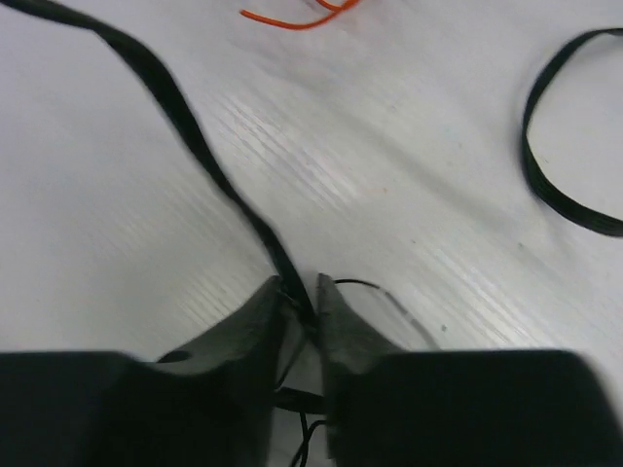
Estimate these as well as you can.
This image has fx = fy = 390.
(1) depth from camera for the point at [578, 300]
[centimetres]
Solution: 15
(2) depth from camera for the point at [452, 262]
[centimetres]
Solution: 15
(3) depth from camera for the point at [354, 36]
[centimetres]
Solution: 16
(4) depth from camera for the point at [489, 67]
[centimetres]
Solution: 16
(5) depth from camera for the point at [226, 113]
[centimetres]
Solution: 16
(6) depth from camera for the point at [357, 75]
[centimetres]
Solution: 16
